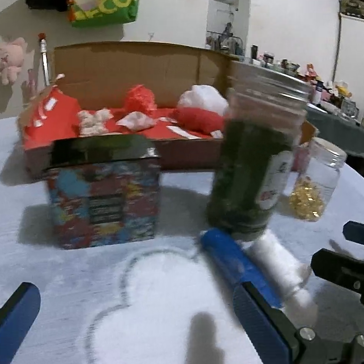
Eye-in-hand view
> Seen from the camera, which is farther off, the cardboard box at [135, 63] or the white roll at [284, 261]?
cardboard box
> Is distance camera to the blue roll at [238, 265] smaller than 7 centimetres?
No
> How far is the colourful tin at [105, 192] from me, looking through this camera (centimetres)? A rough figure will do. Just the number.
13
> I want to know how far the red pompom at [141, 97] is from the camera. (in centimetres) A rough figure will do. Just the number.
35
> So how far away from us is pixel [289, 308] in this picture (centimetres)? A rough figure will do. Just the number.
13
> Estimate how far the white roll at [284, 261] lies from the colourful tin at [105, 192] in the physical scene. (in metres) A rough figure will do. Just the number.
0.12
